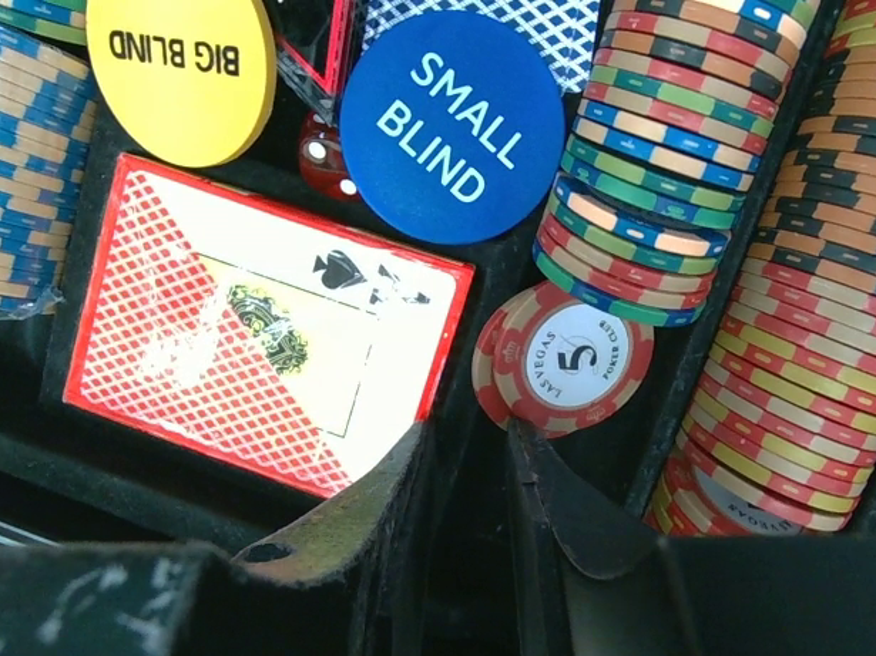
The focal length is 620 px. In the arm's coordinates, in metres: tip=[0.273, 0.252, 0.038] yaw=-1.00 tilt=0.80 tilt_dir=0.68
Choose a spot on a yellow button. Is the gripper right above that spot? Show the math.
Yellow button: pixel (181, 53)
Where the gripper would land: (474, 430)
Gap right in the picture ≈ -0.062 m
Gap up in the picture ≈ 0.084 m
Picture right, in the arm's axes = (cos(yaw), sin(yaw)) = (cos(-1.00), sin(-1.00)) = (0.540, -0.841)
Picture up, in the arm's axes = (-sin(yaw), cos(yaw)) = (0.841, 0.540)
Move = gap right * picture right + gap up * picture up = -0.062 * (0.540, -0.841) + 0.084 * (0.841, 0.540) = (0.037, 0.098) m
Goal = tip + move = (0.273, 0.252) + (0.037, 0.098) = (0.310, 0.350) m
Length of the move = sqrt(0.037^2 + 0.098^2) = 0.105 m
Lined up (within 0.02 m)? 0.105 >= 0.02, so no
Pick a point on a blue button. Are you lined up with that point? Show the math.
Blue button: pixel (450, 113)
Where the gripper would land: (474, 430)
Gap right in the picture ≈ -0.003 m
Gap up in the picture ≈ 0.071 m
Picture right, in the arm's axes = (cos(yaw), sin(yaw)) = (cos(-1.00), sin(-1.00)) = (0.540, -0.841)
Picture up, in the arm's axes = (-sin(yaw), cos(yaw)) = (0.841, 0.540)
Move = gap right * picture right + gap up * picture up = -0.003 * (0.540, -0.841) + 0.071 * (0.841, 0.540) = (0.058, 0.041) m
Goal = tip + move = (0.273, 0.252) + (0.058, 0.041) = (0.331, 0.293) m
Length of the move = sqrt(0.058^2 + 0.041^2) = 0.071 m
Lined up (within 0.02 m)? 0.071 >= 0.02, so no
